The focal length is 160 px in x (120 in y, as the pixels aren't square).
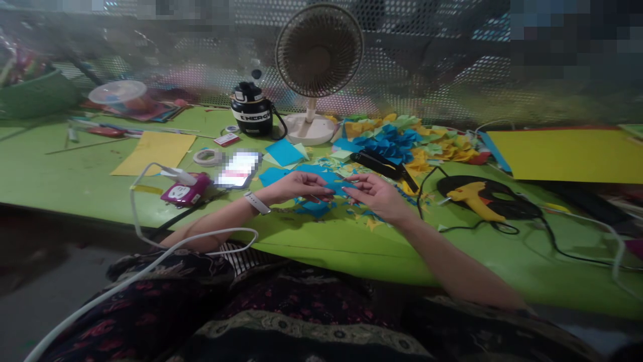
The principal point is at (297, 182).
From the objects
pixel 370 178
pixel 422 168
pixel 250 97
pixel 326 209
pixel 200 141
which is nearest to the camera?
pixel 370 178

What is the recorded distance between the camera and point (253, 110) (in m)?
0.430

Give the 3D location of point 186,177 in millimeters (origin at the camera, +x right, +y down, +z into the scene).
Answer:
(-226, -14, 319)

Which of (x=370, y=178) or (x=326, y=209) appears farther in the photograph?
(x=326, y=209)

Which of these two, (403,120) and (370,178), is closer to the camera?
(370,178)

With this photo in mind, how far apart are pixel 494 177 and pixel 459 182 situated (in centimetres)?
12.2

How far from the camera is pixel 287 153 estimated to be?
1.505ft

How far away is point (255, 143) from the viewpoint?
492mm

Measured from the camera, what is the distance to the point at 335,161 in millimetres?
456

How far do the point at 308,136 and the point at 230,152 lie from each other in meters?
0.245

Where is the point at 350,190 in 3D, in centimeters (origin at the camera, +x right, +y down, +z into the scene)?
(9.6, 1.9, 28.1)

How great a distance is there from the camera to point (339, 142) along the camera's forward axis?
0.507 m

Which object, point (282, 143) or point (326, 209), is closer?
point (326, 209)

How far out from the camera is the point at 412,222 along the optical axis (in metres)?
0.242

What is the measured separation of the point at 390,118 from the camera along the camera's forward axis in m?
0.525

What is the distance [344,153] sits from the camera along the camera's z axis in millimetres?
457

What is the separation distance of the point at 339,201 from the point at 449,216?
253 mm

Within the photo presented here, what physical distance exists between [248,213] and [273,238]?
0.300 feet

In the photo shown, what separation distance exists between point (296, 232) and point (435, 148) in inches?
20.11

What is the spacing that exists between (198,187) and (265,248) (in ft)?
0.763

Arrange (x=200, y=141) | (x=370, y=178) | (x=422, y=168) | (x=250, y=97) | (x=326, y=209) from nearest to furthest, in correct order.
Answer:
(x=370, y=178), (x=326, y=209), (x=250, y=97), (x=422, y=168), (x=200, y=141)

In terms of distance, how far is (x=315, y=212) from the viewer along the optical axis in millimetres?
348

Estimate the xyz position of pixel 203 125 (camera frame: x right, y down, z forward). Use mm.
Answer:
(-330, -267, 553)
